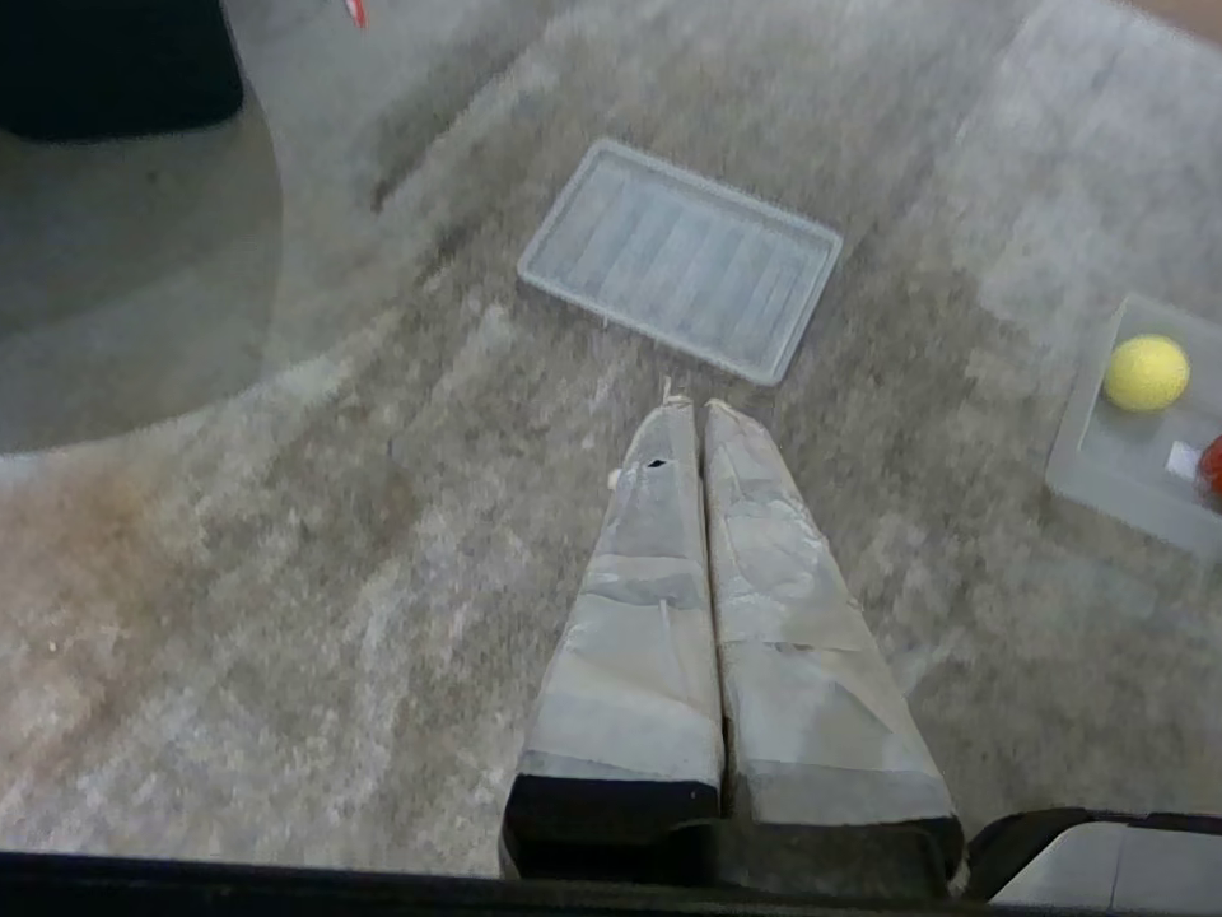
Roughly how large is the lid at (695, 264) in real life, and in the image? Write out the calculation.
True span ≈ 27.3 cm
Edges: (554, 204), (811, 314)
Apparent span = √((811 − 554)² + (314 − 204)²) = 280 px
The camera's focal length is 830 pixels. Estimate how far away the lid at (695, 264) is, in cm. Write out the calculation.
Distance from the camera = focal length × true span ÷ apparent span = 830 × 27.3 ÷ 280 = 80.9 cm
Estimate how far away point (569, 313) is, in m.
0.772
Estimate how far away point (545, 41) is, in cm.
89.1
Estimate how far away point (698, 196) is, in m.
0.823
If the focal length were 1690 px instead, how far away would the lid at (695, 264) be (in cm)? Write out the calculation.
Distance from the camera = focal length × true span ÷ apparent span = 1690 × 27.3 ÷ 280 = 164.8 cm
